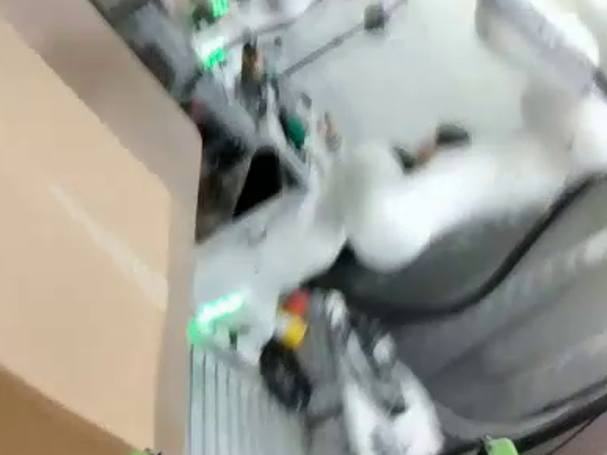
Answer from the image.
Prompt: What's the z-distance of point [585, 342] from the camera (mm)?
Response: roughly 2737 millimetres

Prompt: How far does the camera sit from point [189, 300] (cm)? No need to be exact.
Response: roughly 61 centimetres

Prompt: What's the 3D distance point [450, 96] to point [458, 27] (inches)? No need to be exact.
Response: roughly 16 inches

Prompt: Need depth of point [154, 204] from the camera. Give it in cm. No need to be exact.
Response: roughly 42 centimetres

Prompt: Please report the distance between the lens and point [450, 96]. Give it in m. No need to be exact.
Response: roughly 3.10 metres

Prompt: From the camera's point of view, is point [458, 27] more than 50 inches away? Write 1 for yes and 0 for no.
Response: 1

